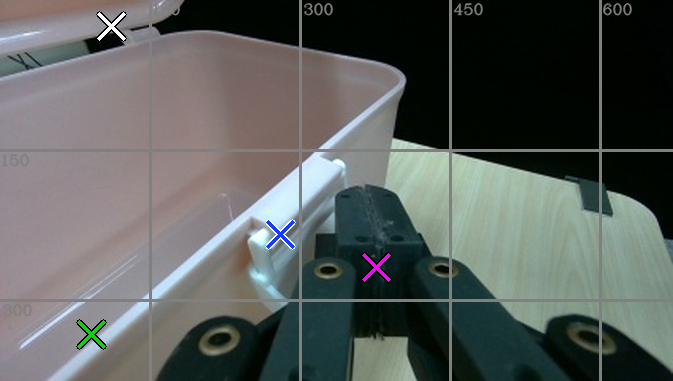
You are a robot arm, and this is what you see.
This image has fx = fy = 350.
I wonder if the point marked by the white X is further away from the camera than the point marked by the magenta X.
yep

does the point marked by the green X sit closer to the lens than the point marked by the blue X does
nope

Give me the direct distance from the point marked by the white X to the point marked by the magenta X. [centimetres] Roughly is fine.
21 centimetres

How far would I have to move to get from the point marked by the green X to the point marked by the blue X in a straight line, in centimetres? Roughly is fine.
18 centimetres

